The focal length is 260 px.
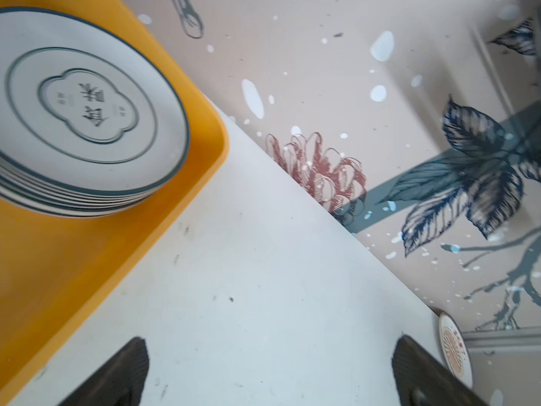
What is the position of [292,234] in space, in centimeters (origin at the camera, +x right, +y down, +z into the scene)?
(3.7, 5.1, 44.8)

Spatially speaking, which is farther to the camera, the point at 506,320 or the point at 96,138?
the point at 506,320

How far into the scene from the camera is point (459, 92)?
0.368m

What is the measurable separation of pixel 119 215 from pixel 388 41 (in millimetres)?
387

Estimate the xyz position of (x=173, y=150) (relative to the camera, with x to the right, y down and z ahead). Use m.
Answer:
(-0.104, -0.053, 0.276)

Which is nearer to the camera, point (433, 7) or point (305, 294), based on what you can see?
point (433, 7)

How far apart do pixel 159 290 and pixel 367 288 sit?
0.433 m

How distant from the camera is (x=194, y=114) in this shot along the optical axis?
1.051 ft

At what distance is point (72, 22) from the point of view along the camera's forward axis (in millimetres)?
249

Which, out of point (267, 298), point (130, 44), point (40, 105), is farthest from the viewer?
point (267, 298)

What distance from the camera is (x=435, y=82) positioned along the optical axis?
14.36 inches

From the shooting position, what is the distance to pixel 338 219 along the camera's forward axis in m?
0.584

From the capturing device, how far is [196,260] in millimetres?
310

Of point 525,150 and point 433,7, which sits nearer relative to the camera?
point 433,7

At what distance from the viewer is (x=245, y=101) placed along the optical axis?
438 mm

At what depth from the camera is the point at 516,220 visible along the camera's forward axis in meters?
0.498

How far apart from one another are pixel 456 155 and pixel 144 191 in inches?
18.79

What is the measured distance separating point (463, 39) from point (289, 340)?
1.422 feet

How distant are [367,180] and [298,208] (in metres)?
0.147

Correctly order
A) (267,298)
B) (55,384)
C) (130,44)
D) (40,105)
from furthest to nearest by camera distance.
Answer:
(267,298) > (130,44) > (40,105) > (55,384)

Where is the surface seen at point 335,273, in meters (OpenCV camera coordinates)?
(0.124, 0.125, 0.492)

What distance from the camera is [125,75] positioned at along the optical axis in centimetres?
28.0

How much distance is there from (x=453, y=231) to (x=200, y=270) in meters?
0.532
